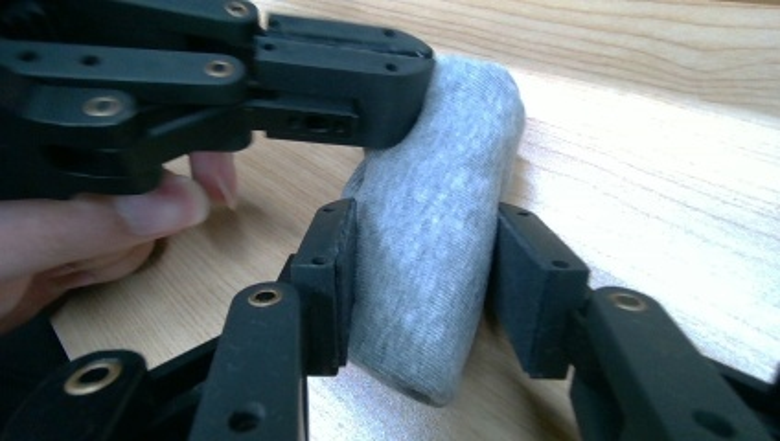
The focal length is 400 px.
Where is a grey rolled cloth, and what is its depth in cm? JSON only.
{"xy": [433, 228], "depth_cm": 8.2}
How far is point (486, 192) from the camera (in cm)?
8.6
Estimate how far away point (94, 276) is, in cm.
14.2
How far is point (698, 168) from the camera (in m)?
0.104
